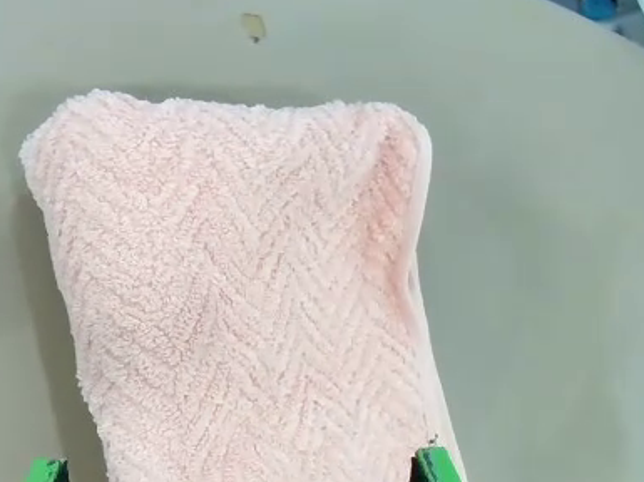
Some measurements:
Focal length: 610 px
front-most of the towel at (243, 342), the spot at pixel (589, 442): The towel at (243, 342)
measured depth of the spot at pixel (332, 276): 10.4 inches
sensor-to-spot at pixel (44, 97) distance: 10.1 inches
